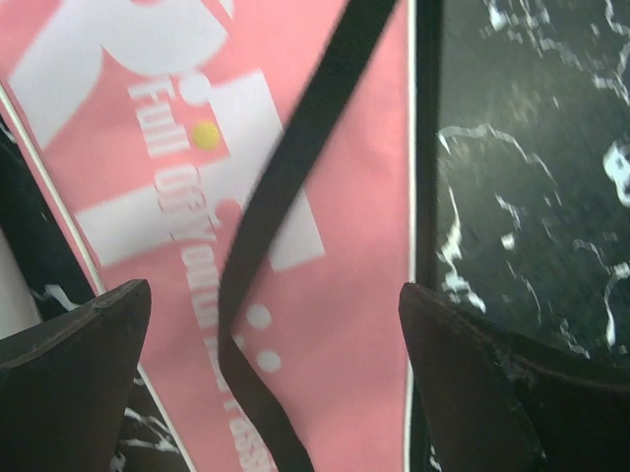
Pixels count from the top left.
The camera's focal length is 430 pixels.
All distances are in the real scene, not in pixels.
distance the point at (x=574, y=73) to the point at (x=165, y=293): 20.3 centimetres
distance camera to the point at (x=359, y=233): 19.1 centimetres
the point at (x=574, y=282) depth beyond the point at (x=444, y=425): 10.4 centimetres
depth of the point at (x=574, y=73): 18.8 centimetres
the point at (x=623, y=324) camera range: 22.3 centimetres
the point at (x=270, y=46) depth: 16.8 centimetres
